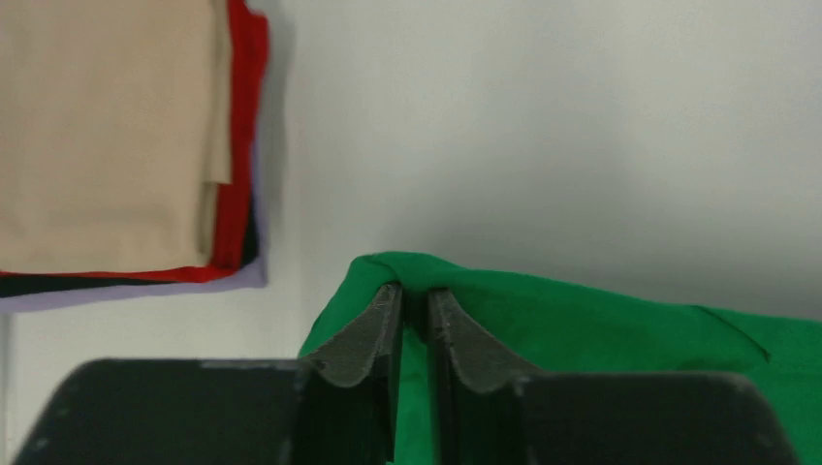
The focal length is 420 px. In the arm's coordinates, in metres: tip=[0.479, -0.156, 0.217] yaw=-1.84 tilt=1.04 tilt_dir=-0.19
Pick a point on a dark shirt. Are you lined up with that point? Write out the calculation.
Dark shirt: at (29, 284)
Going straight down, the gripper lands at: (442, 291)
Error right in the image ~ -0.328 m
Error up in the image ~ 0.000 m
Image right, in the arm's axes = (cos(yaw), sin(yaw)) = (cos(-1.84), sin(-1.84)) = (-0.266, -0.964)
Image up, in the arm's axes = (-sin(yaw), cos(yaw)) = (0.964, -0.266)
Move = error right * image right + error up * image up = -0.328 * (-0.266, -0.964) + 0.000 * (0.964, -0.266) = (0.087, 0.316) m
Goal = tip + move = (0.479, -0.156) + (0.087, 0.316) = (0.566, 0.160) m
Distance to move = sqrt(0.087**2 + 0.316**2) = 0.328 m
Lined up (within 0.02 m)? 0.328 >= 0.02, so no
